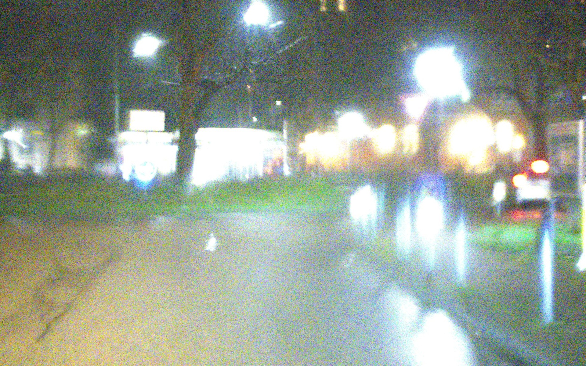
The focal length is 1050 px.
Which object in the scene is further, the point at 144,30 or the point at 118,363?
the point at 144,30

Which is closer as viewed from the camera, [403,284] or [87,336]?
[87,336]

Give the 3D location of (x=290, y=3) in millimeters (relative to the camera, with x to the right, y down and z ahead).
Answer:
(-35, -5810, 34822)

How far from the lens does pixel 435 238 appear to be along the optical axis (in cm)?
1371

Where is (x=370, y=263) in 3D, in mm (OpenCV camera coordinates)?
(1175, 1227, 15408)

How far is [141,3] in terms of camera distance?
3575 cm

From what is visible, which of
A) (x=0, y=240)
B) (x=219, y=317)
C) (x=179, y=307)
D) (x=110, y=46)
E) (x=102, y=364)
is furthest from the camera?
(x=110, y=46)

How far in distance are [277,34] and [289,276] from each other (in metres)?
22.3

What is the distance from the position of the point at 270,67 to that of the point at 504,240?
19.8m

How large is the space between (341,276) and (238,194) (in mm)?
18902

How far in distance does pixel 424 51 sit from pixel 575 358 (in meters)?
15.8

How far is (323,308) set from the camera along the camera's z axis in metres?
10.7

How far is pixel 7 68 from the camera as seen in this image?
1301 inches

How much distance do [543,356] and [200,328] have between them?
119 inches

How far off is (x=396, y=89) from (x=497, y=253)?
8218 millimetres

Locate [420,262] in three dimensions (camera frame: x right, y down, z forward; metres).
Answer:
(1.72, 1.10, 13.84)

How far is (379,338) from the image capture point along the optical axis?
29.7 feet

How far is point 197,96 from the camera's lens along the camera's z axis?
31902 mm

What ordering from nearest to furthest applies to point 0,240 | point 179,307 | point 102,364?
1. point 102,364
2. point 179,307
3. point 0,240

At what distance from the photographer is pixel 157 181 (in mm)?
31867

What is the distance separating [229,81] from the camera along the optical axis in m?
36.4

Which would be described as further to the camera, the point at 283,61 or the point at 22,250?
the point at 283,61

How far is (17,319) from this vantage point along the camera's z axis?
9675 mm
